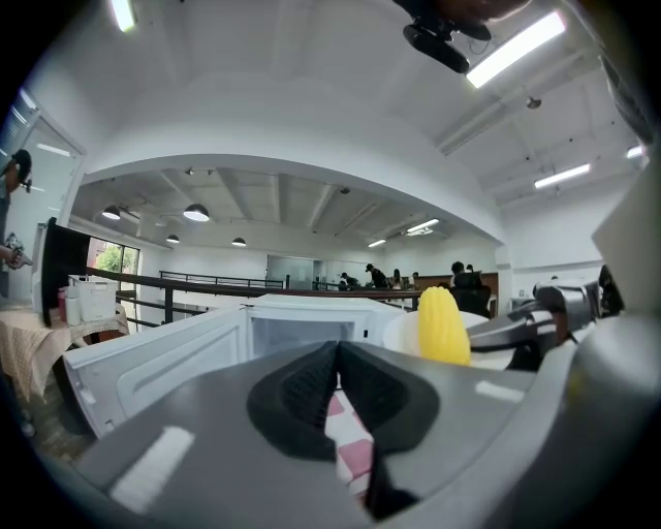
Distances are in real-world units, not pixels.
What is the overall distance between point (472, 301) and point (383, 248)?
4.186 metres

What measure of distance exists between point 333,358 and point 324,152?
1.757 m

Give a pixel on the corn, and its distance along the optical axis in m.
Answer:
[441, 327], 0.138 m

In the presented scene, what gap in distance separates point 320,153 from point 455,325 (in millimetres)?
1722

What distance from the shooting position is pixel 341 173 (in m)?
1.418

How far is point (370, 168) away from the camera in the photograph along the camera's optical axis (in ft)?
5.020

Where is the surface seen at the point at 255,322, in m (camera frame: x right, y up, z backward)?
(-0.221, -0.165, -0.406)

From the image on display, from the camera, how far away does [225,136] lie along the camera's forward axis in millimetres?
1070

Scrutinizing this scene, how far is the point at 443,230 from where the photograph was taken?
418.3 cm

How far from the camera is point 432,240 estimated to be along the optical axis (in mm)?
4652

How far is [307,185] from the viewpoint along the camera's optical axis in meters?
3.175

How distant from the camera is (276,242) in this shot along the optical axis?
15.029 feet

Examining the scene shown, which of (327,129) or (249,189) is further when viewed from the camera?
(249,189)

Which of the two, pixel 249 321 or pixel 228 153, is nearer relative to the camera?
pixel 249 321

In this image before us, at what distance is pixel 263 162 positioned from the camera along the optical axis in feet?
4.116

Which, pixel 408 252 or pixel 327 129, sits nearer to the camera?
pixel 327 129

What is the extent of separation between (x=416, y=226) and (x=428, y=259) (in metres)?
1.274

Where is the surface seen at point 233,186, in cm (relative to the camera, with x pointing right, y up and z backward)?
(-230.6, 183.9, -305.4)

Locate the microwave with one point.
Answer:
(309, 320)
